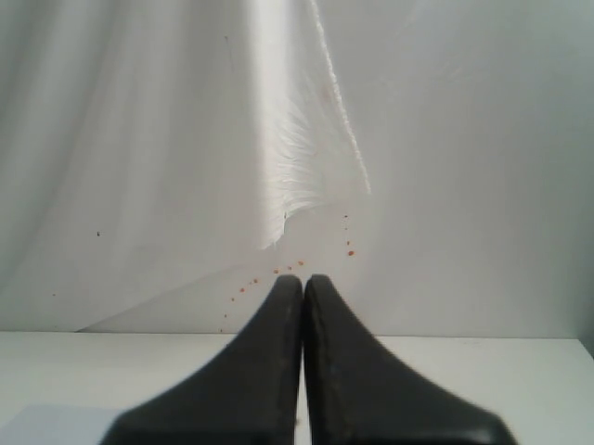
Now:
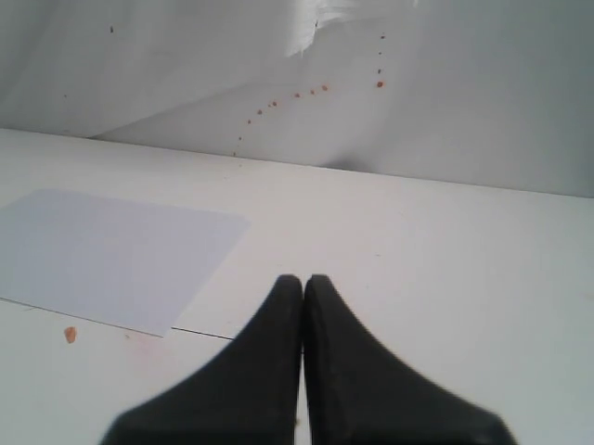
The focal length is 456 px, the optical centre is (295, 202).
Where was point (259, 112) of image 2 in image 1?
[241, 290]
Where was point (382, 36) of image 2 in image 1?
[346, 215]
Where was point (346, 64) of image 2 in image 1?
[317, 241]
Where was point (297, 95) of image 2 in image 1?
[276, 272]
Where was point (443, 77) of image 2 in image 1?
[406, 244]
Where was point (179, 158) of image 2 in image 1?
[167, 343]
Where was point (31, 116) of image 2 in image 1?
[20, 316]
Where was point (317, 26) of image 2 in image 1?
[286, 216]
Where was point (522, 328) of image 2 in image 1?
out of view
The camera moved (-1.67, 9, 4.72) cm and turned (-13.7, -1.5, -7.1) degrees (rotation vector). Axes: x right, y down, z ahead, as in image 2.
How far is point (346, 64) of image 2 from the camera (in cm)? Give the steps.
In image 1: (317, 241)
Lens distortion: small
Corrected for the turn = (317, 241) rotated by (13.7, 1.5, 7.1) degrees = (331, 135)
Disparity in y = 135 - 64 = 71 px
Pixels from centre = 135 - 202 = -67 px
Depth = (focal length * move down - pixels from centre * move ahead) / disparity = (456 * 9 - (-67) * 4.72) / 71 = (4104 - (-316.24)) / 71 = 4420.24 / 71 = 62.3 cm
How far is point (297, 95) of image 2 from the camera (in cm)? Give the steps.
In image 1: (276, 272)
Lens distortion: small
Corrected for the turn = (276, 272) rotated by (13.7, 1.5, 7.1) degrees = (286, 160)
Disparity in y = 160 - 95 = 65 px
Pixels from centre = 160 - 202 = -42 px
Depth = (focal length * move down - pixels from centre * move ahead) / disparity = (456 * 9 - (-42) * 4.72) / 65 = (4104 - (-198.24)) / 65 = 4302.24 / 65 = 66.2 cm
